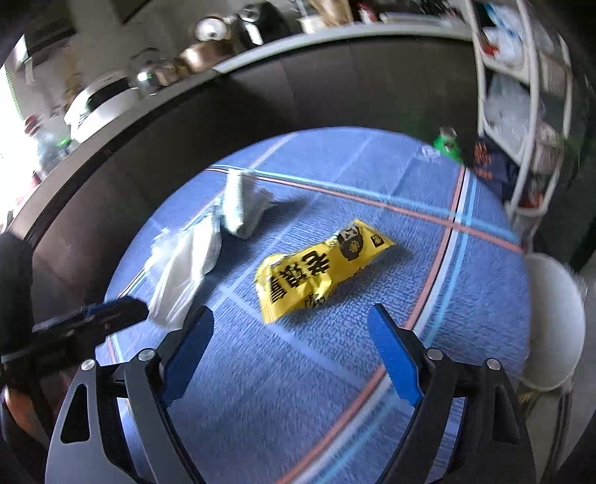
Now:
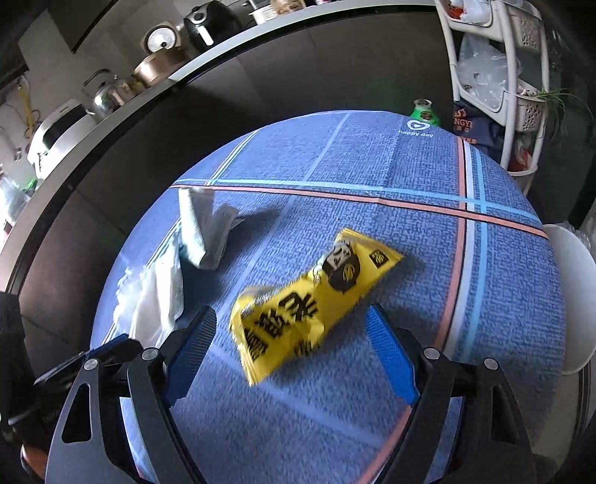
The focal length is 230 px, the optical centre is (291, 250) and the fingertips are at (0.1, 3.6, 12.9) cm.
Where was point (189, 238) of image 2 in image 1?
[230, 210]
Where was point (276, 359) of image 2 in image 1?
[289, 305]
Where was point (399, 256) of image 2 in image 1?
[393, 242]
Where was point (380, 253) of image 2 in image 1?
[379, 237]
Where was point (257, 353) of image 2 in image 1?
[277, 297]
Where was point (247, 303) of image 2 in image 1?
[277, 258]
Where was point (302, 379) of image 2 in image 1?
[307, 326]
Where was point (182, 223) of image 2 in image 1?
[226, 197]
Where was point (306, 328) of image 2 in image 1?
[317, 281]
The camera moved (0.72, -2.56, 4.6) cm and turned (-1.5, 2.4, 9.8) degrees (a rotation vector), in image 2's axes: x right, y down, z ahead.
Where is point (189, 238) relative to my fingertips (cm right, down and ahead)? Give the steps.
Same point in image 1: (230, 210)
Lens distortion: too large to triangulate
Depth ≈ 18.4 cm
Right of the camera ≈ -8.8 cm
Down from the camera ≈ -1.0 cm
Offset = (right, down, depth) - fingertips = (-8.8, -1.0, 18.4) - (0.1, 3.6, 12.9) = (-8.9, -4.6, 5.5) cm
Is that point where the fingertips would close? no
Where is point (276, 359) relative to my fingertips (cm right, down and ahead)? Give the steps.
Same point in image 1: (289, 305)
Lens distortion: too large to triangulate
Depth ≈ 11.7 cm
Right of the camera ≈ -0.8 cm
Down from the camera ≈ 6.0 cm
Offset = (right, down, depth) - fingertips = (-0.8, 6.0, 11.7) - (0.1, 3.6, 12.9) = (-0.9, 2.4, -1.2) cm
Is that point where the fingertips would close? no
